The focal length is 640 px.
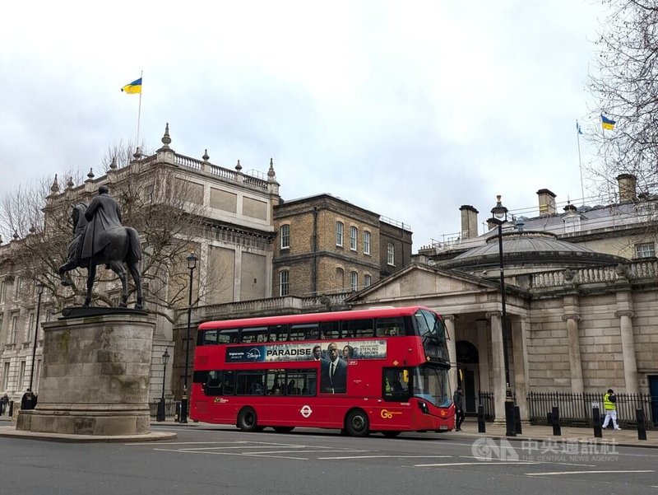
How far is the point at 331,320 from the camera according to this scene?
2191 centimetres

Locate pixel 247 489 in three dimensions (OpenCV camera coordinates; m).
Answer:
(-0.95, 2.79, 7.45)

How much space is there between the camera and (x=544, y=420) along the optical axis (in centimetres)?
2902

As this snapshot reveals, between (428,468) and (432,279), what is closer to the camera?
(428,468)

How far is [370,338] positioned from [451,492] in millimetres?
13364

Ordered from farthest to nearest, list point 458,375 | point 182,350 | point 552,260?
point 182,350 > point 552,260 > point 458,375

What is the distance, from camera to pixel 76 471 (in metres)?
8.85

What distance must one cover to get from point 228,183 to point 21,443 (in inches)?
1429

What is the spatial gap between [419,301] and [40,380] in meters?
18.9

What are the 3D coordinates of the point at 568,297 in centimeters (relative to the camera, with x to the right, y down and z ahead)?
(1094, 229, 2942)

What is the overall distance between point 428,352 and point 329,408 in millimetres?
3817

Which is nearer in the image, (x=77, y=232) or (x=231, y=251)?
(x=77, y=232)

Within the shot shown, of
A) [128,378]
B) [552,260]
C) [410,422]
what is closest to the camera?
[128,378]

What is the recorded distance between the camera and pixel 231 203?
160 ft

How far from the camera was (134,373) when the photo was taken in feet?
48.6

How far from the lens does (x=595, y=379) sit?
1131 inches

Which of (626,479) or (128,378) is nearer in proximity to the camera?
(626,479)

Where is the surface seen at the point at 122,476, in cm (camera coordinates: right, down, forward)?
(-268, 297, 838)

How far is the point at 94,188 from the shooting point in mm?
47219

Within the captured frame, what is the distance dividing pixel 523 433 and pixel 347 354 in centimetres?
725

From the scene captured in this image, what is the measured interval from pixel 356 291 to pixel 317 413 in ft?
45.7

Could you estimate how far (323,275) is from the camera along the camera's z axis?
4691cm

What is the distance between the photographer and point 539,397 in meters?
29.6
